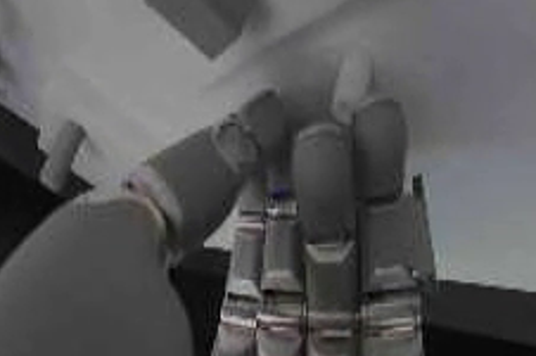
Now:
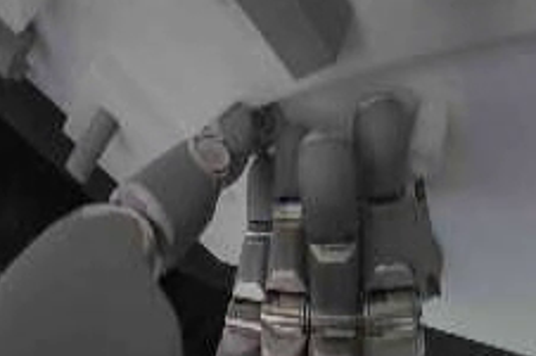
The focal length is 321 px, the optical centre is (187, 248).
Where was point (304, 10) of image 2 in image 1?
out of view
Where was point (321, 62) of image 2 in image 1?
[227, 40]
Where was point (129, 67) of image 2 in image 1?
[85, 76]
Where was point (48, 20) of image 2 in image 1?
[7, 45]
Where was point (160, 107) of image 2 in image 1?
[118, 109]
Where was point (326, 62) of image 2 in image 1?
[231, 39]
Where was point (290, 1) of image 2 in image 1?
out of view
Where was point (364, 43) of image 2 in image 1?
[274, 13]
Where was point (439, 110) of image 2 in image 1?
[362, 59]
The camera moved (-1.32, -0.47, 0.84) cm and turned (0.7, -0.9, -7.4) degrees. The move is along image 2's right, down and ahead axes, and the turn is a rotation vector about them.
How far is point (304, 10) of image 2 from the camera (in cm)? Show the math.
In image 1: out of view, so can't triangulate
Depth ~ 5.3 cm
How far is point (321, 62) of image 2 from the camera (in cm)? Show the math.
In image 1: (227, 40)
Lens distortion: too large to triangulate
Depth ~ 5.9 cm
